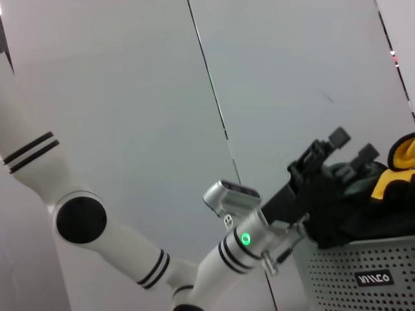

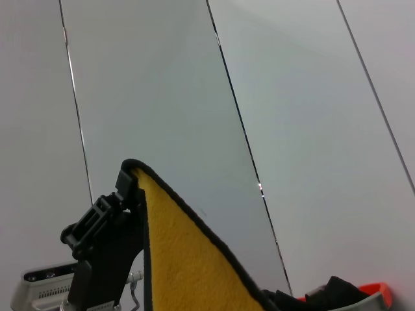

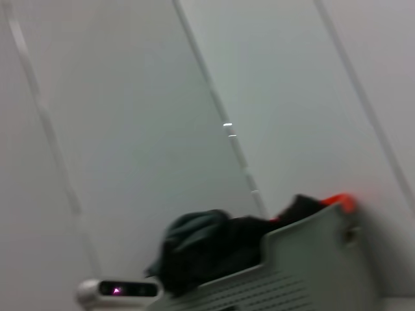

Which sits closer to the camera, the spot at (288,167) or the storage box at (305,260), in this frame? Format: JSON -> {"estimate": "storage box at (305,260)"}
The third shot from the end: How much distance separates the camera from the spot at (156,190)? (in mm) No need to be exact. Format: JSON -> {"estimate_mm": 816}
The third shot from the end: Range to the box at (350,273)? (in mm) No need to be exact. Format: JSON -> {"estimate_mm": 551}
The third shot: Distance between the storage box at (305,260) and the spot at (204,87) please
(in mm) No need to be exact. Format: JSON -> {"estimate_mm": 588}
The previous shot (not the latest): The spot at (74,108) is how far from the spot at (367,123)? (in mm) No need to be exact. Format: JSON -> {"estimate_mm": 599}
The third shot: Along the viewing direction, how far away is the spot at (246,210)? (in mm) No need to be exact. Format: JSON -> {"estimate_mm": 956}
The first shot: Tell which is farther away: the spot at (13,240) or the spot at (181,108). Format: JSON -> {"estimate": "spot at (13,240)"}
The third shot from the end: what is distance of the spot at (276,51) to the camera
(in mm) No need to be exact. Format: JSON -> {"estimate_mm": 864}
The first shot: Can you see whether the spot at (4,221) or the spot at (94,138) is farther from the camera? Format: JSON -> {"estimate": "spot at (4,221)"}
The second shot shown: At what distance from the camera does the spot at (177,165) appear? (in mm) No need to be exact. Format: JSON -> {"estimate_mm": 912}
